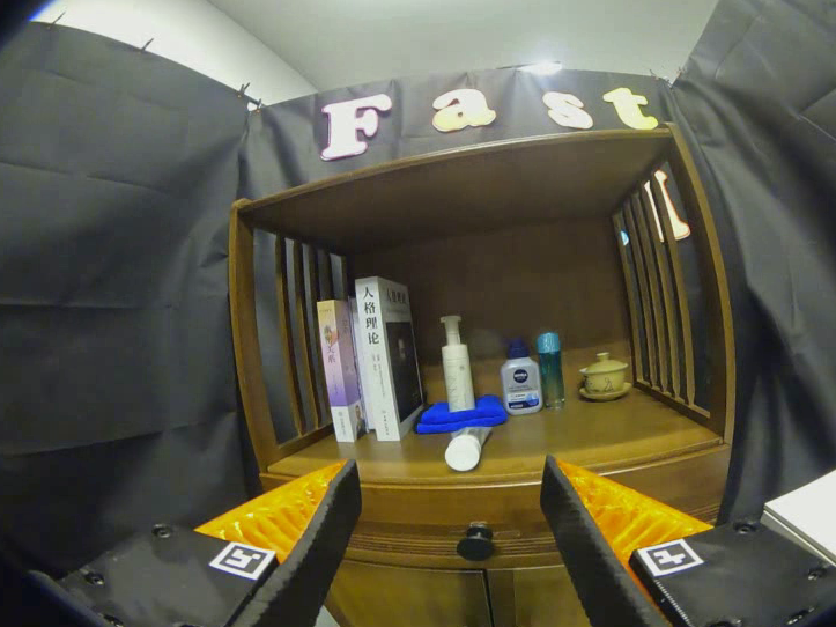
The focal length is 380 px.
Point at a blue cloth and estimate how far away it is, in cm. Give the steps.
Position in the image: (439, 420)
Edges: (418, 421), (503, 408)
Size in the image = √((503 - 418)² + (421 - 408)²) = 86 px
Real size ≈ 12.5 cm
Depth = focal length · real size / size in the image = 380 · 12.5 / 86 = 55.2 cm
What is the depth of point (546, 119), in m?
1.24
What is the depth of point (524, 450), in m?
0.41
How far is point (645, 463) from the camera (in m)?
0.32
